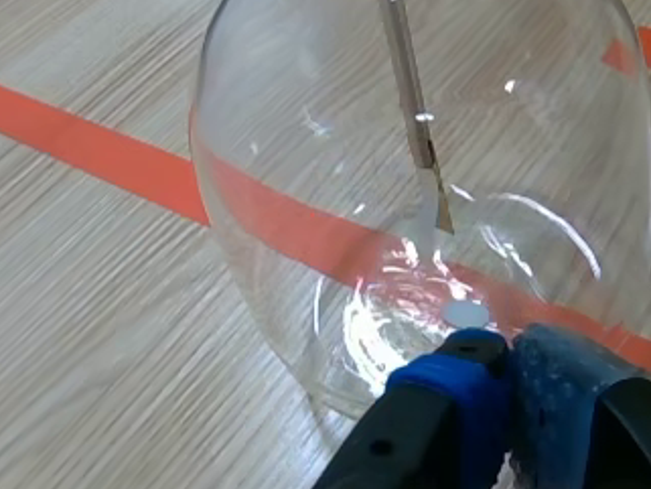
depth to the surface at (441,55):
13.1 cm.
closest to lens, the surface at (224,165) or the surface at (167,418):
The surface at (224,165).
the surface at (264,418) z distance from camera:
19.7 cm.
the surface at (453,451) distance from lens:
10.2 cm.
